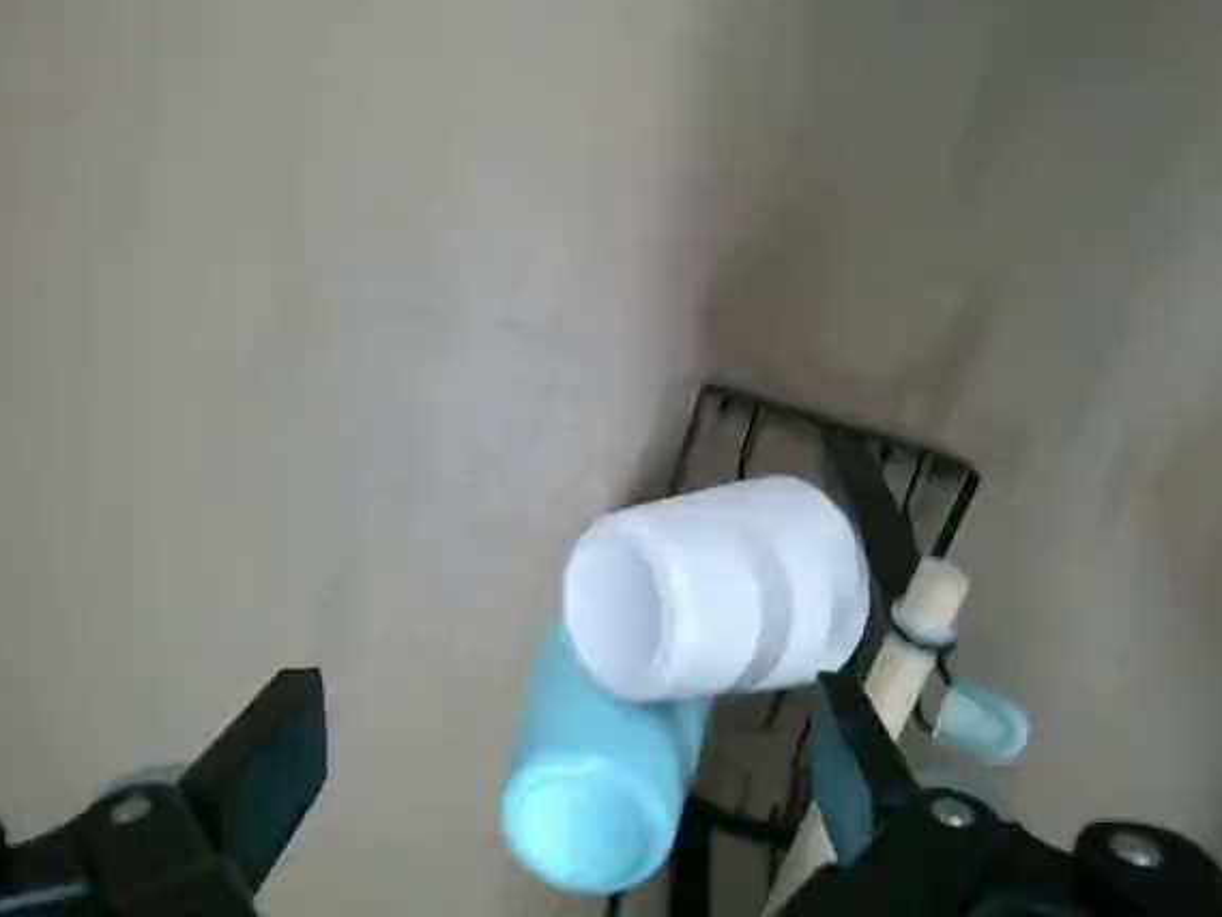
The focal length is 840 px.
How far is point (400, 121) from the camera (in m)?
0.36
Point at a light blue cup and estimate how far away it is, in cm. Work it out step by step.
Pixel: (602, 772)
Edges: (516, 746), (687, 791)
Span in the image = √((687 - 516)² + (791 - 746)²) = 177 px
Actual span ≈ 5.7 cm
Distance = focal length · actual span / span in the image = 840 · 5.7 / 177 = 27.1 cm
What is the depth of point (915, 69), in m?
0.34
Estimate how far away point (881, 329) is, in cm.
36.6
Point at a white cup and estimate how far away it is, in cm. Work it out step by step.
Pixel: (722, 589)
Edges: (698, 492), (731, 689)
Span in the image = √((731 - 698)² + (689 - 492)²) = 200 px
Actual span ≈ 6.3 cm
Distance = focal length · actual span / span in the image = 840 · 6.3 / 200 = 26.5 cm
